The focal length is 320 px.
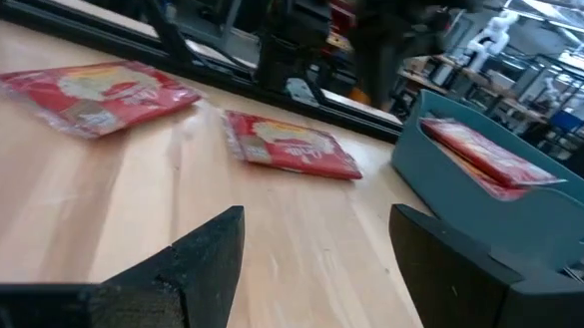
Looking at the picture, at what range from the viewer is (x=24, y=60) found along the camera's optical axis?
30.9cm

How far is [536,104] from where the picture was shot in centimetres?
499.4

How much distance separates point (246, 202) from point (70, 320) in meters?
0.249

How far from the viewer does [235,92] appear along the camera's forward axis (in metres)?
0.465

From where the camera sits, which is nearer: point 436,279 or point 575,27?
point 436,279

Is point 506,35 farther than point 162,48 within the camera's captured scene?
Yes

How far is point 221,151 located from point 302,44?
0.218 metres

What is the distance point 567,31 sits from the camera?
4.550 m

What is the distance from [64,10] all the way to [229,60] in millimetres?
234

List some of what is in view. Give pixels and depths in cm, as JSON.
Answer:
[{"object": "basket", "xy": [492, 205], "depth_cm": 35.5}, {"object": "packets", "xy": [289, 140], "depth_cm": 38.6}]

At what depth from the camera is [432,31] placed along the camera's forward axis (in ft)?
1.022

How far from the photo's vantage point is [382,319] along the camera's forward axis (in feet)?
0.796

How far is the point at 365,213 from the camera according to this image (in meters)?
0.357

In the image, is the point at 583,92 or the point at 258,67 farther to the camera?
the point at 583,92

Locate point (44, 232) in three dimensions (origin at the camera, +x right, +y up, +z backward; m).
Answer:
(-0.142, -0.040, -0.181)

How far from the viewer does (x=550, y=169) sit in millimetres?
463

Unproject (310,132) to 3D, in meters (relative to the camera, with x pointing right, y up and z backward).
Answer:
(0.025, 0.043, -0.432)
